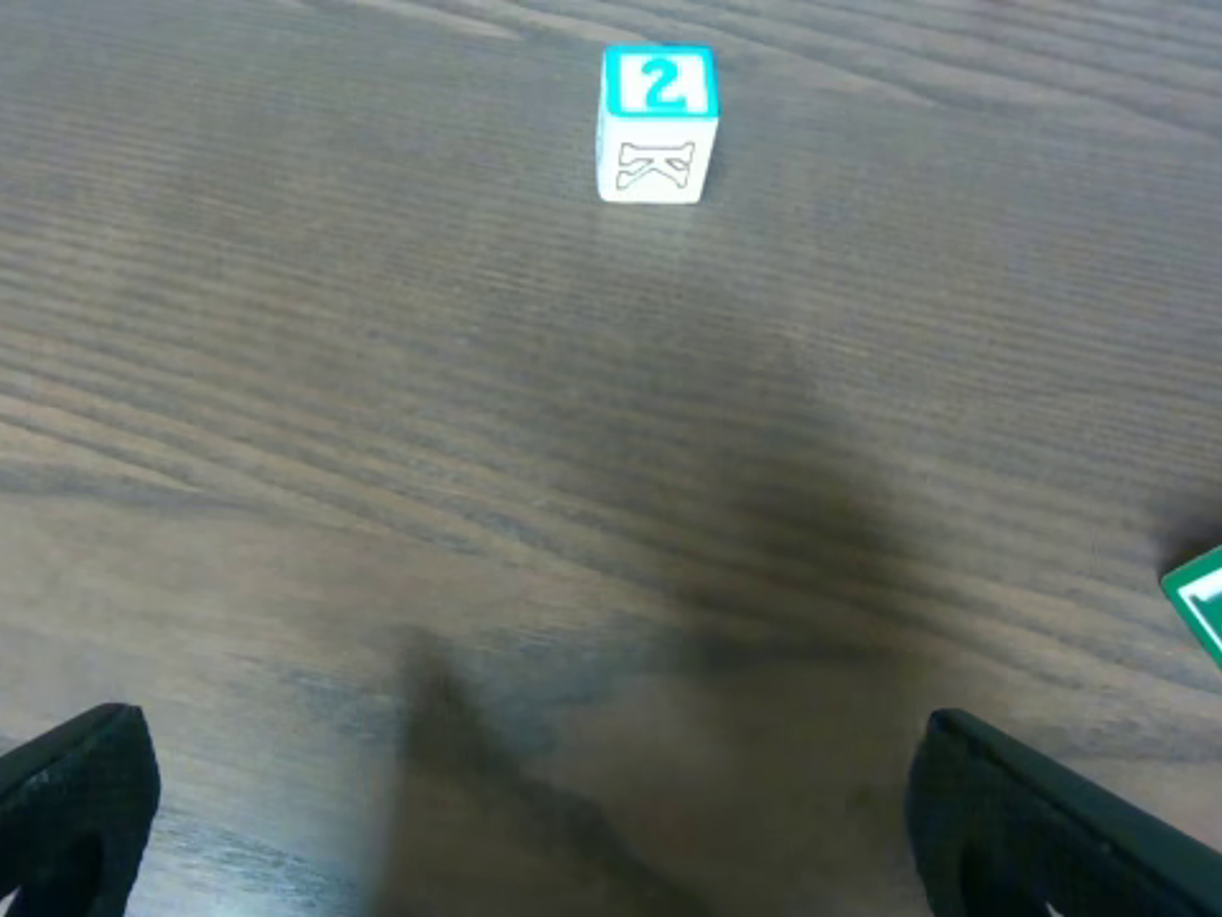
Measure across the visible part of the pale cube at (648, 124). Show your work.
Physical span: about 3.0 cm
Edge pixels: (599, 124), (716, 124)
Span in pixels = 716 - 599 = 117 px
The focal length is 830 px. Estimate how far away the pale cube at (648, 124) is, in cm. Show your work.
Distance = focal length * physical span / span in pixels = 830 * 3.0 / 117 = 21.3 cm
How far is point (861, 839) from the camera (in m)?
0.161
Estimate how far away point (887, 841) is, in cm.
16.1
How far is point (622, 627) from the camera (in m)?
0.181
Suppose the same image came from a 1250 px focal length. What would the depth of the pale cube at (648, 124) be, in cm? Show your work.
Distance = focal length * physical span / span in pixels = 1250 * 3.0 / 117 = 32.1 cm
